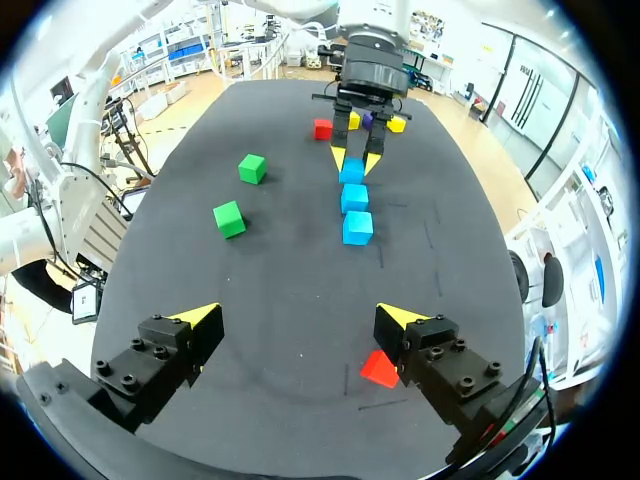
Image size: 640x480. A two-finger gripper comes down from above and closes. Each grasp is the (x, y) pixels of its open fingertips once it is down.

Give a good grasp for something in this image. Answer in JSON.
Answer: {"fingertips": [[334, 231], [374, 233]]}

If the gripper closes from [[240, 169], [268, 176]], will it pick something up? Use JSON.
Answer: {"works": true}

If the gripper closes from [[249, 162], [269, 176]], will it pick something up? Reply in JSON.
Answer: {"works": true}

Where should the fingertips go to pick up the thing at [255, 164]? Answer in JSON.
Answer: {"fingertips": [[234, 167], [277, 176]]}

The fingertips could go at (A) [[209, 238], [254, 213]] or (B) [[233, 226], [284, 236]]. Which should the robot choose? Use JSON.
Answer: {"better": "A", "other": "finger_hits_object"}

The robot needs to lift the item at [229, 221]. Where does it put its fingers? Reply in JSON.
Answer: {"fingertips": [[213, 231], [250, 216]]}

